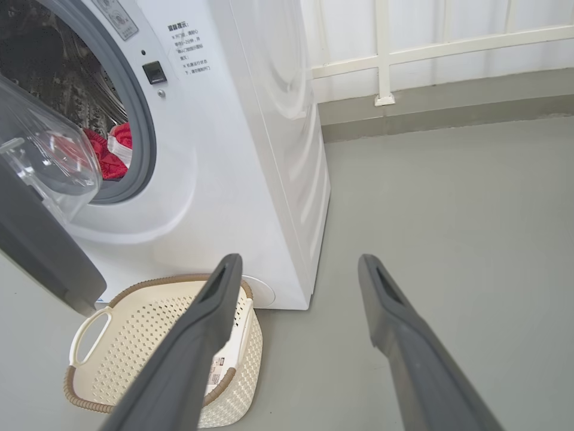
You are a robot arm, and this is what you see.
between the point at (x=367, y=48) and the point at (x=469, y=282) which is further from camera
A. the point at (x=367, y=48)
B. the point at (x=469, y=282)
A
